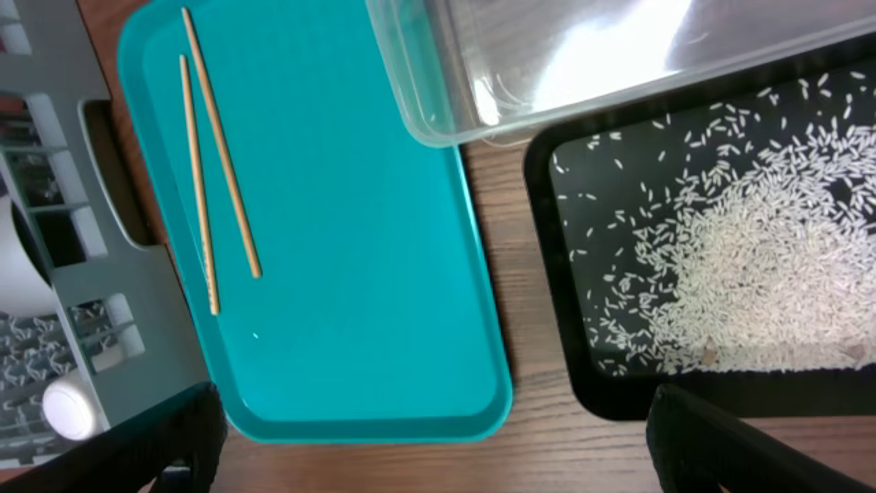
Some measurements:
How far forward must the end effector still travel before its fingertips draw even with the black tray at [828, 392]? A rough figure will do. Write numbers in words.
Thirteen centimetres.
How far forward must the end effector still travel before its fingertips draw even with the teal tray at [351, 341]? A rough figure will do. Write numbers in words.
Twenty-four centimetres.
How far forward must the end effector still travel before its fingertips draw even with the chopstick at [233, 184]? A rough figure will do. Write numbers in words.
Thirty-one centimetres.
